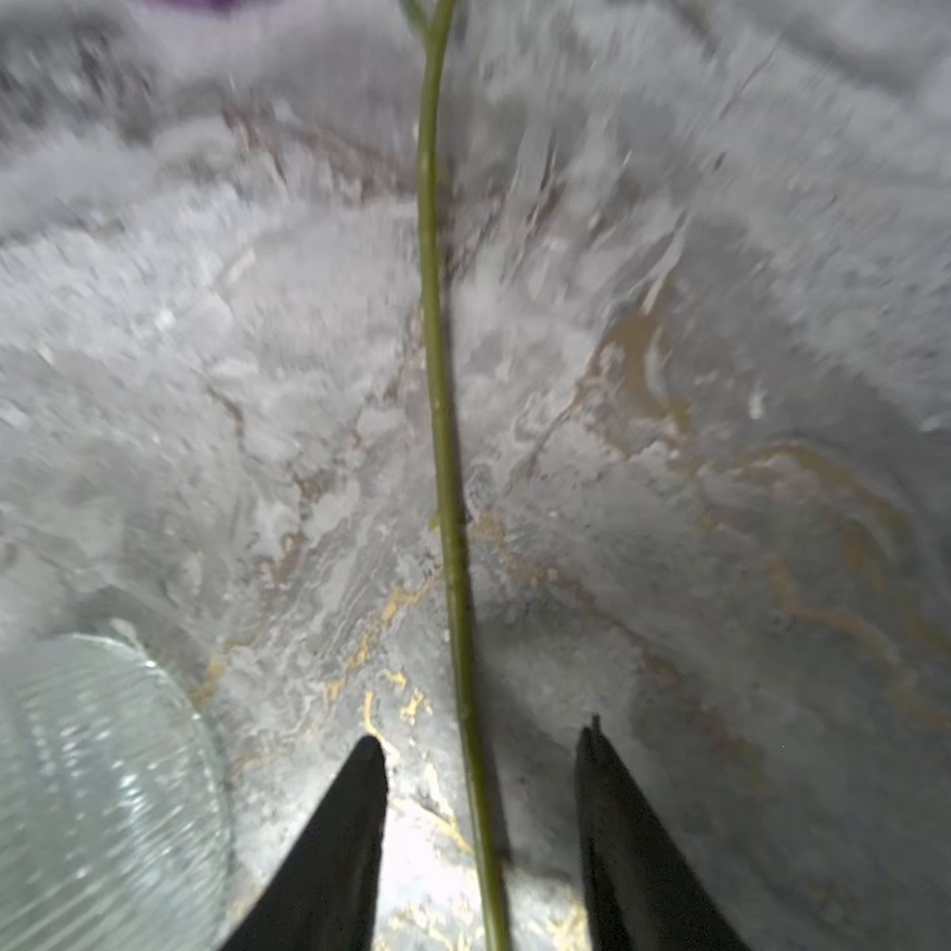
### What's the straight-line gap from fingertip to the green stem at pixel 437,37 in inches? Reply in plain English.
Something like 6.0 inches.

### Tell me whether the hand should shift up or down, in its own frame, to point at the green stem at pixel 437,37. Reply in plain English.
Move up.

